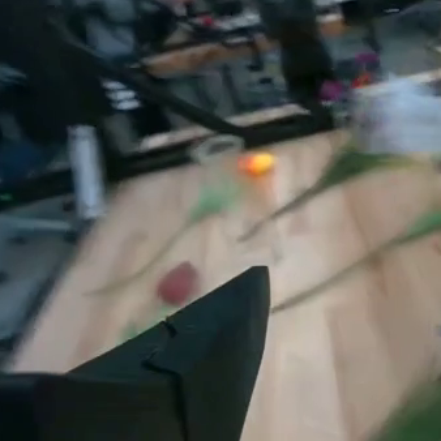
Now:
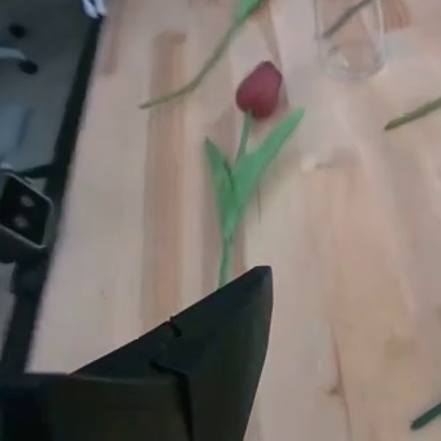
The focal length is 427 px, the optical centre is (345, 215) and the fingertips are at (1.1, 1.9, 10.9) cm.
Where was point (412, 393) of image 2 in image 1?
out of view
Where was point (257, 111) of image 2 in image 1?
[170, 300]
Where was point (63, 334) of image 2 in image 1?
out of view
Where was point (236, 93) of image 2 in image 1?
[158, 286]
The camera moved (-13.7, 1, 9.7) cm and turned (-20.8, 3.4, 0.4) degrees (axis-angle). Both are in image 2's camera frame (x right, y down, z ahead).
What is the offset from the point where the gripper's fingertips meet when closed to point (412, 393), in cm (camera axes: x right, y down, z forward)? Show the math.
In image 1: out of view, so can't triangulate
Depth ≈ 21.8 cm
Right of the camera = (x - centre x) × depth / focal length = (412 - 345) × 21.8 / 427 = 3.4 cm
Down from the camera = (y - centre y) × depth / focal length = (393 - 215) × 21.8 / 427 = 9.1 cm
Offset = (right, down, depth) - fingertips = (3.4, 9.1, 21.8) - (1.1, 1.9, 10.9) = (2.3, 7.2, 10.9) cm
Between the fingers? no
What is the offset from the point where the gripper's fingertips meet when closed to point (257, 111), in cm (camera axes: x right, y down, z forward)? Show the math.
In image 1: (170, 300)
Lens distortion: small
Corrected for the turn = (170, 300) rotated by (20.8, -3.4, -0.4) degrees = (141, 145)
Parallax in x = 141 - 257 = -116 px
Pixels from centre = 141 - 345 = -204 px
Depth = (focal length × move right - pixels from centre × move ahead) / parallax = (427 × (-13.7) - (-204) × 9.7) / (-116) = (-5849.9 - (-1978.8)) / (-116) = -3871.1 / (-116) = 33.4 cm
Right of the camera = (x - centre x) × depth / focal length = (257 - 345) × 33.4 / 427 = -6.9 cm
Down from the camera = (y - centre y) × depth / focal length = (111 - 215) × 33.4 / 427 = -8.1 cm
Offset = (right, down, depth) - fingertips = (-6.9, -8.1, 33.4) - (1.1, 1.9, 10.9) = (-8.0, -10.0, 22.5) cm
Between the fingers? no
